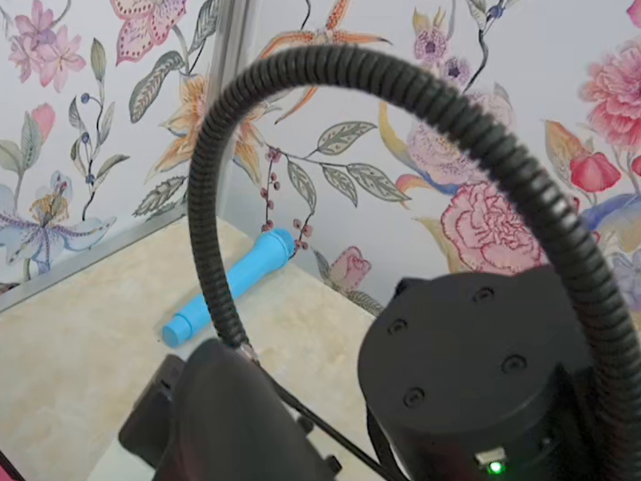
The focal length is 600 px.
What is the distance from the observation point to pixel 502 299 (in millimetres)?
192

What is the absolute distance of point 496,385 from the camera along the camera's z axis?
0.553ft

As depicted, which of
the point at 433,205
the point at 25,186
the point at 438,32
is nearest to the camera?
the point at 25,186

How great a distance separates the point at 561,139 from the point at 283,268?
0.360 metres

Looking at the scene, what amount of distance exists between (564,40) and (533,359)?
1.796ft

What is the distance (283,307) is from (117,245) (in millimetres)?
236

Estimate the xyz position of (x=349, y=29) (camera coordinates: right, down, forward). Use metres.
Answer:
(0.032, -0.246, 0.743)

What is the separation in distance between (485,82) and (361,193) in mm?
206

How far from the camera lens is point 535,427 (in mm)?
163

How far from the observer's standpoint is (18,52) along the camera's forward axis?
1.768 feet

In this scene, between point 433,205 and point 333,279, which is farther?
point 333,279

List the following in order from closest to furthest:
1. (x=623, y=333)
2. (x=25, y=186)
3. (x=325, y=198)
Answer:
1. (x=623, y=333)
2. (x=25, y=186)
3. (x=325, y=198)

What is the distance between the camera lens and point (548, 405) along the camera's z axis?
0.164 metres

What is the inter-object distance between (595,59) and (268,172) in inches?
17.04

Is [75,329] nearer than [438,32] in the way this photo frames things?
Yes

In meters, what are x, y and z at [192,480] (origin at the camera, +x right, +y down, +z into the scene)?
(-0.019, 0.033, 0.088)

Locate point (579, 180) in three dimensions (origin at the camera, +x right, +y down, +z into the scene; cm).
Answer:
(26.3, -6.1, 67.7)

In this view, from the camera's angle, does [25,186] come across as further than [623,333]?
Yes

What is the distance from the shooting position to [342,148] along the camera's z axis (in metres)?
0.805

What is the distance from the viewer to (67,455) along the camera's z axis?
51.3 cm

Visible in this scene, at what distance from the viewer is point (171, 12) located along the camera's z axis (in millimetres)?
708

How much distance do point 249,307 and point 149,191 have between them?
228mm

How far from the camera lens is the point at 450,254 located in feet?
2.559
